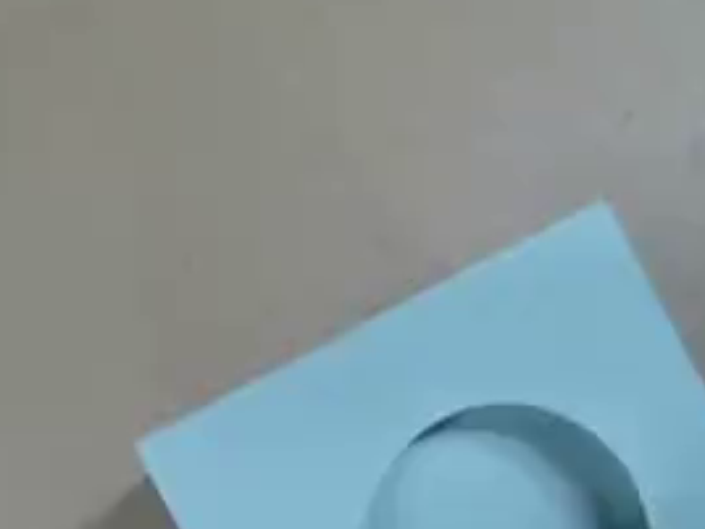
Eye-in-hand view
what depth is the spot at pixel (x=503, y=185) at
(Unit: cm) Roughly is fine. Don't use digits. -> twenty-six centimetres
Let me check the distance from the spot at pixel (x=509, y=17) to the spot at pixel (x=340, y=75). (Unit: cm) Roughly is fine. Don't use digits. -> five centimetres
Which of these is closer to the viewer: the spot at pixel (x=435, y=422) or the spot at pixel (x=509, y=17)? -> the spot at pixel (x=435, y=422)
What distance separates the spot at pixel (x=214, y=246) from the camera? (Unit: cm) Roughly is fine. Don't use digits. -> twenty-five centimetres
